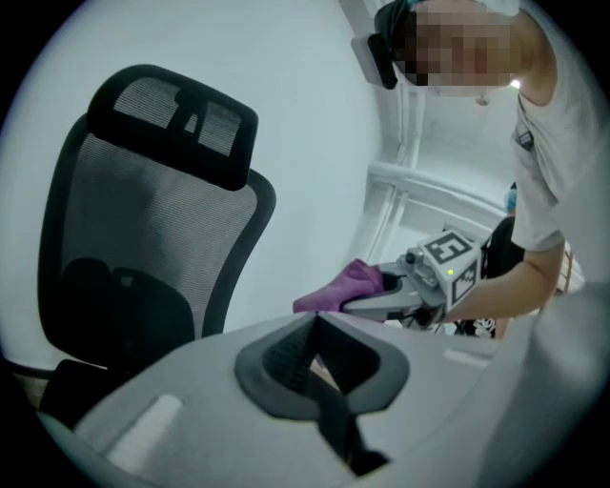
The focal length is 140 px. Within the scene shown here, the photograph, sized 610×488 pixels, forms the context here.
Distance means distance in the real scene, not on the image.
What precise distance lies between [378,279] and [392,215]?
212.2cm

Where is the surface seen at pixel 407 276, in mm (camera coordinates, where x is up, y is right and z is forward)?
(-49, 140, 174)

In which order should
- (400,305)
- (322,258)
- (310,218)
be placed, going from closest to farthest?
(400,305), (310,218), (322,258)

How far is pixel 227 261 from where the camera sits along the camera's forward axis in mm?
297

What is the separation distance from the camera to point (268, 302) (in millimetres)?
1114

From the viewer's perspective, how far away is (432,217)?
1.749 meters

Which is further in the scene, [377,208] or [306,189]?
[377,208]

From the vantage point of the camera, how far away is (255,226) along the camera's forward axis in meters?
0.326

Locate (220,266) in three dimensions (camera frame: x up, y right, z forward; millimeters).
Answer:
(-54, -195, 289)

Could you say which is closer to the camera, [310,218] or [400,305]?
[400,305]

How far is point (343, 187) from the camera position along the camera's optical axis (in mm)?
1439

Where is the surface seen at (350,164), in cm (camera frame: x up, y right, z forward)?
(82.8, 44.9, 137.3)

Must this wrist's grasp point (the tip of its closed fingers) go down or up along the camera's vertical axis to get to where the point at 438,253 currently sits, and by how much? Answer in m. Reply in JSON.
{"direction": "up", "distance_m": 0.039}

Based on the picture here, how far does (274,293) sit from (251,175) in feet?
3.350

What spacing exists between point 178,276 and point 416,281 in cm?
40.8

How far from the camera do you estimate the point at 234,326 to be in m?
0.892

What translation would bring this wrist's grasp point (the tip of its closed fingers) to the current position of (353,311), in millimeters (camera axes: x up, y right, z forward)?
(-31, 47, 50)

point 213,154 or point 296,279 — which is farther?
point 296,279

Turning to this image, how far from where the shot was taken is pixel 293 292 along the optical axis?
1358 mm

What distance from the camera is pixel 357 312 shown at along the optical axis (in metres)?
0.157

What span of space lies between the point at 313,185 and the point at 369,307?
1039mm

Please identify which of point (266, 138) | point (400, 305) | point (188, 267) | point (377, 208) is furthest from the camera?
point (377, 208)

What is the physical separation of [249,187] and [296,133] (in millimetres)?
676

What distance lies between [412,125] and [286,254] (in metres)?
2.438

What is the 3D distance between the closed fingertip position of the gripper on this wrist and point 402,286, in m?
0.129

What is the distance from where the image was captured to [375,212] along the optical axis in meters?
2.119

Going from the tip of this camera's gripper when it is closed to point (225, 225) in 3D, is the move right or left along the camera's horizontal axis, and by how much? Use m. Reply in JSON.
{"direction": "left", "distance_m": 0.193}
